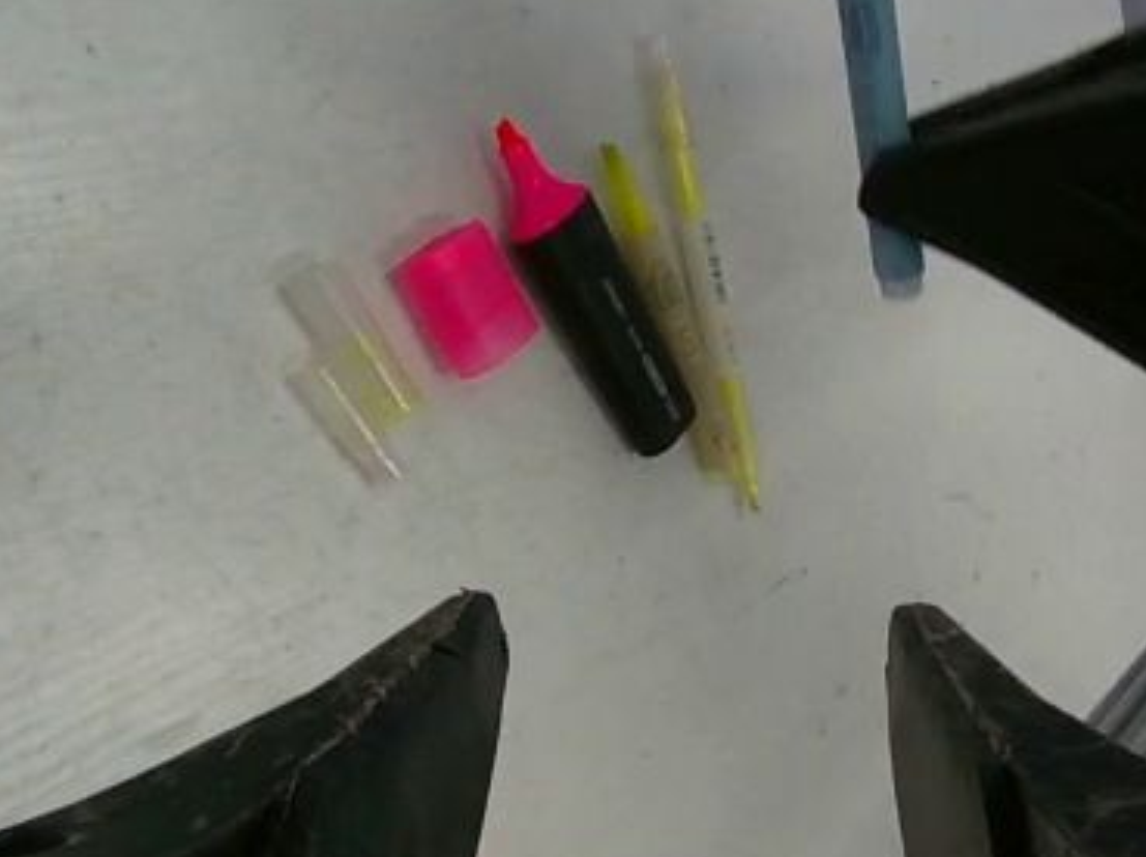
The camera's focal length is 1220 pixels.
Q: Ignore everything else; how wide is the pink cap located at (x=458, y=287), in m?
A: 0.026
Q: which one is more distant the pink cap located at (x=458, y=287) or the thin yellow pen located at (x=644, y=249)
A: thin yellow pen
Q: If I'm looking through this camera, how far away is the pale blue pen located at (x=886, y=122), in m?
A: 0.246
